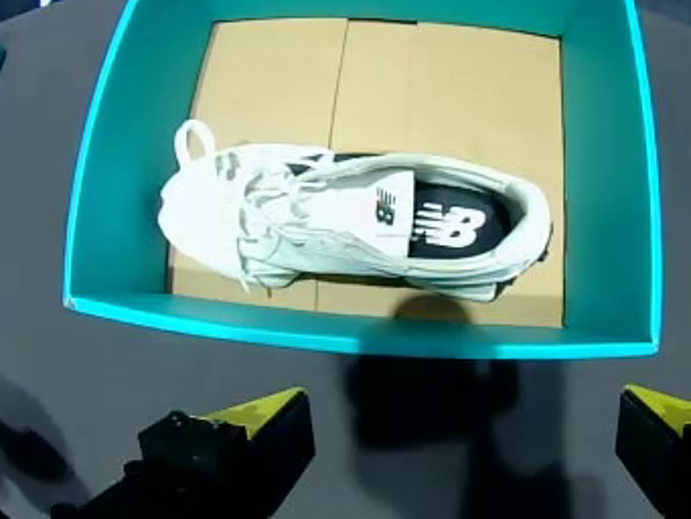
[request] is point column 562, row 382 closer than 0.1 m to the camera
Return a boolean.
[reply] false
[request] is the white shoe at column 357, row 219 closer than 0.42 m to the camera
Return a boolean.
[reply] true
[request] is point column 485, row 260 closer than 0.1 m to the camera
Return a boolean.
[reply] false
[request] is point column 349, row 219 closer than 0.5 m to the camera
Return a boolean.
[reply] true
